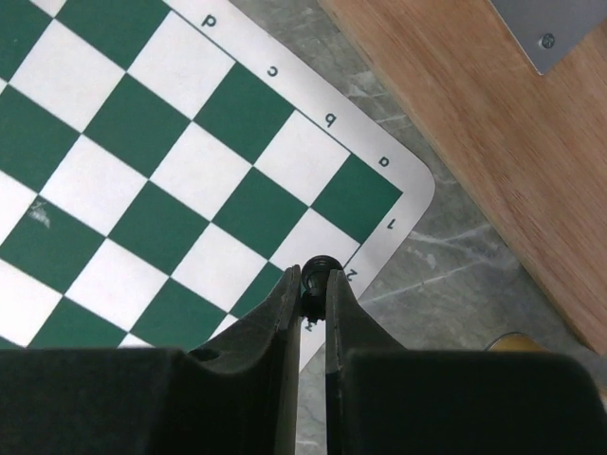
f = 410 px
Comparing the point at (431, 159) and the point at (556, 396), the more distant object is the point at (431, 159).
Measured from the camera, the point at (489, 412) is 3 cm away.
Measured from the camera, the point at (129, 206) is 21 cm away.
The estimated distance from the point at (216, 282) to the point at (489, 412) is 21 cm.
The depth of the point at (267, 69) is 21 cm.
Along the camera's viewing axis, the point at (426, 159) is 23 cm out.
From the viewpoint of this photo, the point at (216, 282) is 23 cm away.
